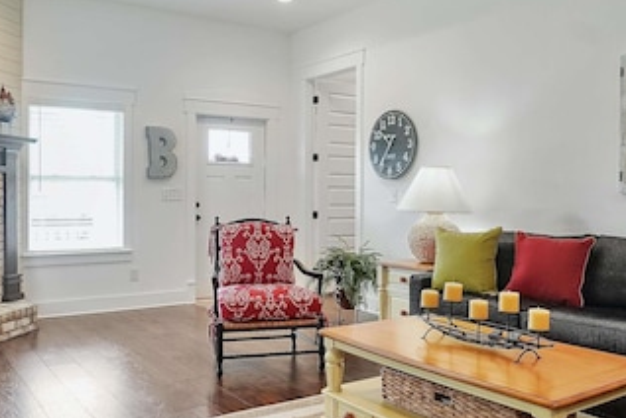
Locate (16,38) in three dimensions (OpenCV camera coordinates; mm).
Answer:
(-2646, -1523, 5685)

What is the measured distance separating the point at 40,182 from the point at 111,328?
61.6 inches

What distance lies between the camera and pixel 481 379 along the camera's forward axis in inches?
93.0

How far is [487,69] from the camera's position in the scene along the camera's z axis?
4981 mm

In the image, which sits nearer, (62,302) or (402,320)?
(402,320)

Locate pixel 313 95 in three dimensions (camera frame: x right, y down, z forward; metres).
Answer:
(0.01, -1.27, 7.15)

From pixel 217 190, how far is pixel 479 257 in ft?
11.3

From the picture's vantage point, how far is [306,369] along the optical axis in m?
4.30

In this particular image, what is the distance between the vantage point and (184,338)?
202 inches

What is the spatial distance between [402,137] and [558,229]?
177 centimetres

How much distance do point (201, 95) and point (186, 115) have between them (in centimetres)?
28

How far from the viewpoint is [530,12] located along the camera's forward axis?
15.2 feet

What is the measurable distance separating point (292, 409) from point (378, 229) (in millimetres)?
2832

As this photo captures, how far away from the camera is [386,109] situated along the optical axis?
19.6 ft

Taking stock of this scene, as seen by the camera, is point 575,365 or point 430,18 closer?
point 575,365

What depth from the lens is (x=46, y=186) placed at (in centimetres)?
598

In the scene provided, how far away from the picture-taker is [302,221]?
725 centimetres

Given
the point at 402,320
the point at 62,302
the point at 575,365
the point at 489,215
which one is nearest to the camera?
the point at 575,365

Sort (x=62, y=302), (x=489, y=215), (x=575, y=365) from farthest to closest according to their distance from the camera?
1. (x=62, y=302)
2. (x=489, y=215)
3. (x=575, y=365)

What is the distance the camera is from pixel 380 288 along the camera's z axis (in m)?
5.21

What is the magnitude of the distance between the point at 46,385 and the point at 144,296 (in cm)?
253

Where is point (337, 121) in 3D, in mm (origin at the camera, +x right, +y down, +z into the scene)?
(285, -1010, 7323)

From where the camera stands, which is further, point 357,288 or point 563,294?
point 357,288
